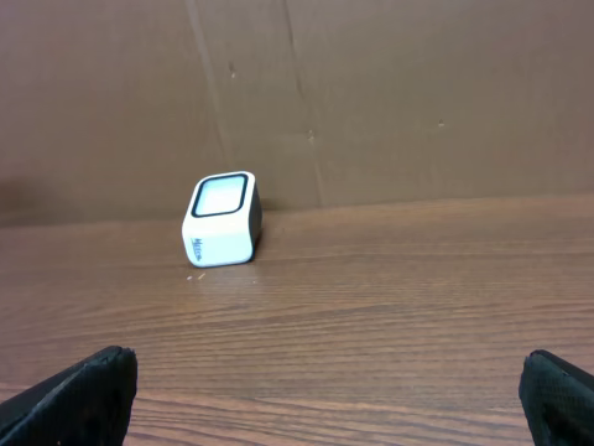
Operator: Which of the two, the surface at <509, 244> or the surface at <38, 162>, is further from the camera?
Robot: The surface at <38, 162>.
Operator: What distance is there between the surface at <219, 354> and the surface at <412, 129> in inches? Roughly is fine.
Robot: 16 inches.
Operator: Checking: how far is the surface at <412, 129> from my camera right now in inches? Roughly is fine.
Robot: 22 inches.
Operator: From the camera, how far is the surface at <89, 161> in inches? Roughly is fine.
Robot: 30 inches.
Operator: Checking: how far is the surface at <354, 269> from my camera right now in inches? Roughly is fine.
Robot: 19 inches.
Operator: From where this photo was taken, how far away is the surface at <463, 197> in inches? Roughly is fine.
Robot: 23 inches.
